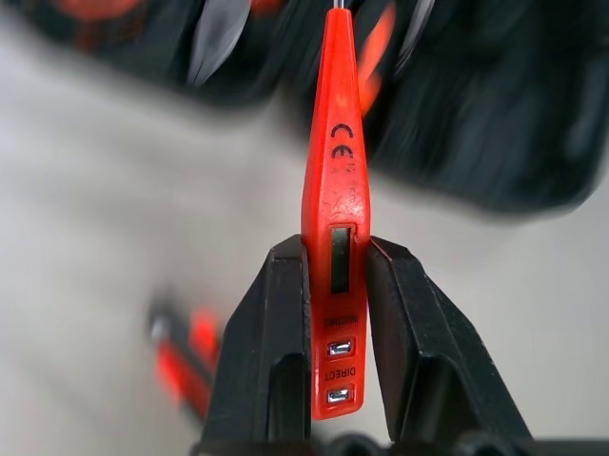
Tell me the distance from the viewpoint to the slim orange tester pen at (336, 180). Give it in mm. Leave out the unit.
91
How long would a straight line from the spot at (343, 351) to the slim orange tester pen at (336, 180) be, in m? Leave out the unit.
0.045
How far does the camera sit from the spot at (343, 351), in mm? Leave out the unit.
99
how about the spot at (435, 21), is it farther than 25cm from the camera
no
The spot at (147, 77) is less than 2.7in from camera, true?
no
